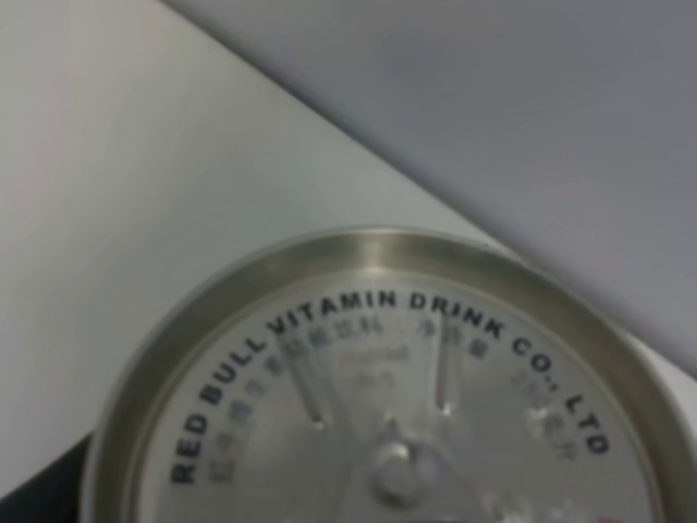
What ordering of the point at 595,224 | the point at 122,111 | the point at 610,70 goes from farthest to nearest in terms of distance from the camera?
the point at 122,111 → the point at 595,224 → the point at 610,70

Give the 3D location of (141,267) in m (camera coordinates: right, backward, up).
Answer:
(-0.096, -0.310, -0.001)

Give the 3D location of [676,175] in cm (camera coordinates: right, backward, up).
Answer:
(11.8, -23.7, 3.2)

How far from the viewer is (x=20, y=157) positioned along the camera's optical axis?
322 millimetres

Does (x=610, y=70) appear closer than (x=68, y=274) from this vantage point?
Yes

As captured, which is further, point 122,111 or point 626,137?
point 122,111

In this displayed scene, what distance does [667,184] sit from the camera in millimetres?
243

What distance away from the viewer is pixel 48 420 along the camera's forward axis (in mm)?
281

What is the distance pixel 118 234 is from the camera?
0.32m

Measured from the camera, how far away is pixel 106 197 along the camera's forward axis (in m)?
0.32

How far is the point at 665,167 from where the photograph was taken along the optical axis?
0.24m

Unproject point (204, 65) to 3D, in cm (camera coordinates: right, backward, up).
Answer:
(-7.6, -35.3, 10.7)

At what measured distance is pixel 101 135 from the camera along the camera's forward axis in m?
0.33

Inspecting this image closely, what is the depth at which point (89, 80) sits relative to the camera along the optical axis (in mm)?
342

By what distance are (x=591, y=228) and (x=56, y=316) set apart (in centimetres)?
24.1

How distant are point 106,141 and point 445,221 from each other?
17.7cm

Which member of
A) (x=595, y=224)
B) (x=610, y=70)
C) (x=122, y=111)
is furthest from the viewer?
(x=122, y=111)

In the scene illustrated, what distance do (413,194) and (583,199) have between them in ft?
0.30

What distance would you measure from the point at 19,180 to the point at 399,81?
0.612 feet

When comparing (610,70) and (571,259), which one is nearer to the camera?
(610,70)

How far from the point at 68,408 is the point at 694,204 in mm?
263

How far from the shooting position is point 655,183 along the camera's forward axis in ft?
0.81

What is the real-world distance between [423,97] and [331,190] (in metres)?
0.07
